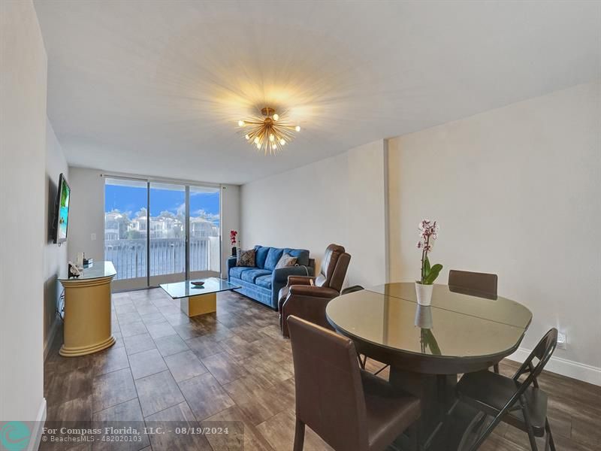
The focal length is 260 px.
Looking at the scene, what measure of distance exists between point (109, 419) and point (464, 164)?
3945mm

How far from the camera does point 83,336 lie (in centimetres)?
273

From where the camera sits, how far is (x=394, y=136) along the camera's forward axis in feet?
11.3

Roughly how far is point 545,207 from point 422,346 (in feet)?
7.24

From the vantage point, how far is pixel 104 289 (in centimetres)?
286

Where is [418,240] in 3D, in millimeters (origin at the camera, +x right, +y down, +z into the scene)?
(1501, 186, 3248)

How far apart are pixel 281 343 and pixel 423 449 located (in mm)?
1773

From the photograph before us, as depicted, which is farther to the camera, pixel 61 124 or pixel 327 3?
pixel 61 124

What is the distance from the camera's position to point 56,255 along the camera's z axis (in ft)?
11.2

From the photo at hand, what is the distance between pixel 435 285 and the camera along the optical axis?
2375mm

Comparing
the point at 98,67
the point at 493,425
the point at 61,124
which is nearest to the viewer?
the point at 493,425

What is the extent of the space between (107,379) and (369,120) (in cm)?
363

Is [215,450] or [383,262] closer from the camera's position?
[215,450]

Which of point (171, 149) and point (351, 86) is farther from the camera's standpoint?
point (171, 149)

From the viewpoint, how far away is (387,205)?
3512 millimetres

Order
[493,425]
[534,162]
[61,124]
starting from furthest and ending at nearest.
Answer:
[61,124]
[534,162]
[493,425]

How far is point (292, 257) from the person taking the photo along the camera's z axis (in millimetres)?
4480

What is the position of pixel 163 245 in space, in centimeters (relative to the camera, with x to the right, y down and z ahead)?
(-318, 46, 595)

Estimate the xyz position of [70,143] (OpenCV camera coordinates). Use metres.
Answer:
(-3.22, -1.15, 3.58)

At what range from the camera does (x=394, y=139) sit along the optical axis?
3533 millimetres

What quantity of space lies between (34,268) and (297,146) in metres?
3.10

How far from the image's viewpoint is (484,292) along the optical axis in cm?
233

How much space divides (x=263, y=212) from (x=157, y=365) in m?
4.02
